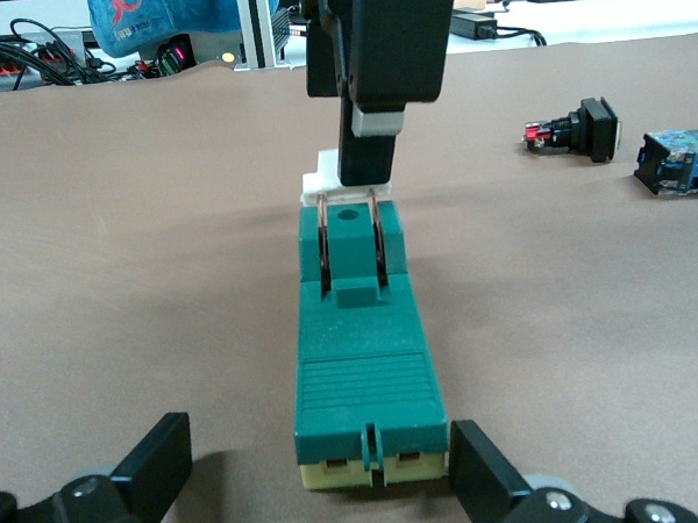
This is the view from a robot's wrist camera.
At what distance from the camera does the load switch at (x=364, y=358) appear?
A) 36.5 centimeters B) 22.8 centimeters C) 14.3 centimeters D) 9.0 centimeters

C)

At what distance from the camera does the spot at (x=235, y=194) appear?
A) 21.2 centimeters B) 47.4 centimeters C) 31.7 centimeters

C)

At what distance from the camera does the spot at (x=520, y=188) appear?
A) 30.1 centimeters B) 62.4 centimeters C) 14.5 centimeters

A)

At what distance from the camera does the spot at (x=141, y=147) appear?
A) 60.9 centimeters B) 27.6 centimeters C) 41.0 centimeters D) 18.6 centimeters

C)

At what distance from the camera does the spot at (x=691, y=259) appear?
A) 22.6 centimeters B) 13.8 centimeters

A)

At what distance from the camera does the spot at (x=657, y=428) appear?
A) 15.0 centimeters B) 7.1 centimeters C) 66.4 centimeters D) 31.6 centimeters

A)

